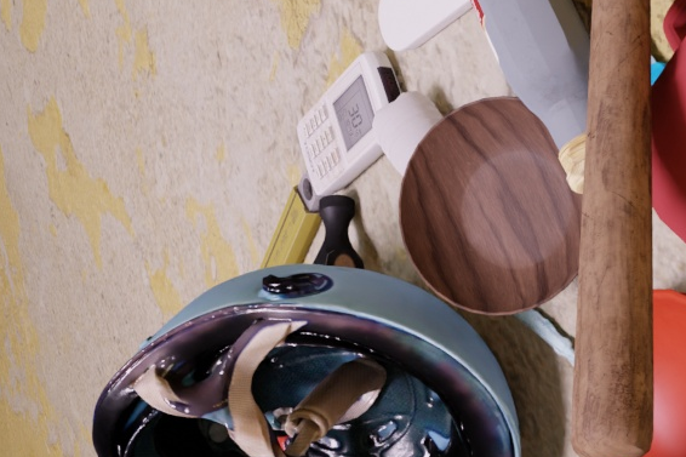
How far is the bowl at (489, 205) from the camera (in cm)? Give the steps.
Endpoints: (495, 96), (495, 316)
Real size ≈ 12.2 cm
Apparent size = 316 - 96 = 220 px
Focal length ≈ 1110 px
Distance from the camera = focal length * real size / apparent size = 1110 * 12.2 / 220 = 61.6 cm
